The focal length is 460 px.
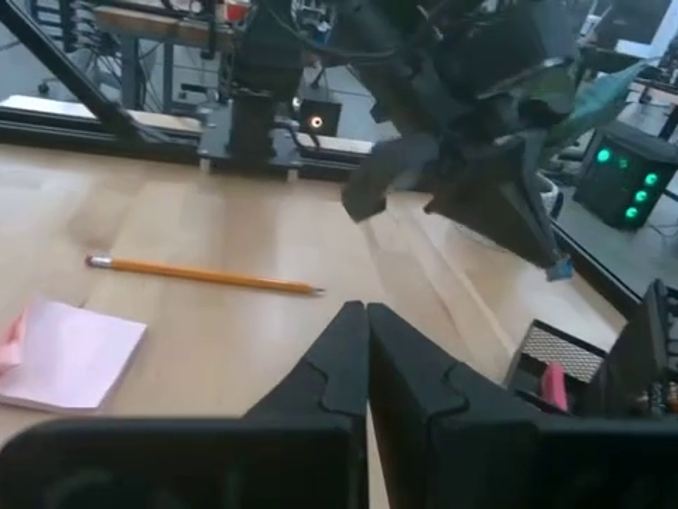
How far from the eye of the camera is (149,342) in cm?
29.9

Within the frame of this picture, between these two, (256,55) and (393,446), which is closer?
(393,446)

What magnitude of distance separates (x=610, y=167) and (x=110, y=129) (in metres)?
3.348

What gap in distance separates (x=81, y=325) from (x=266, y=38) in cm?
35.6

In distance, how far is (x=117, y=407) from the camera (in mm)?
253

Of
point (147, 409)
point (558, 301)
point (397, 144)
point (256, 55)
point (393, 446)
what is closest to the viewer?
point (393, 446)

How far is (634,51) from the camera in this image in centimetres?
345.2

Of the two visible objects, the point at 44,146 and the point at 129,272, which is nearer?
the point at 129,272

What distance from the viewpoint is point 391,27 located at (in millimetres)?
284

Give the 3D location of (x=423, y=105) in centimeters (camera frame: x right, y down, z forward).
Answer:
(4.9, -8.8, 27.2)

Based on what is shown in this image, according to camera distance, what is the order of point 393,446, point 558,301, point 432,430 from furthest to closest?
point 558,301, point 393,446, point 432,430

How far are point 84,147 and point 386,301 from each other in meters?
0.400

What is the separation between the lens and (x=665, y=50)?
3335mm

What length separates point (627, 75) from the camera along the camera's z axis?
0.479m

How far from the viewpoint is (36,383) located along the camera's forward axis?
0.244 meters

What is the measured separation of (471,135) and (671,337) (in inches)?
7.04

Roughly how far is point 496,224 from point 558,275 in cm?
4.8

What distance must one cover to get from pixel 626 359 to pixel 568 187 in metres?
3.567

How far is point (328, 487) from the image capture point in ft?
0.117

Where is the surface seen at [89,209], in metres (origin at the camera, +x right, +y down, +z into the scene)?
(-0.237, -0.042, 0.426)

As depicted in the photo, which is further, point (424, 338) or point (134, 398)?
point (134, 398)

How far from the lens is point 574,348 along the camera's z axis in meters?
0.333

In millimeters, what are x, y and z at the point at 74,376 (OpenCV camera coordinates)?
(-151, 70, 255)
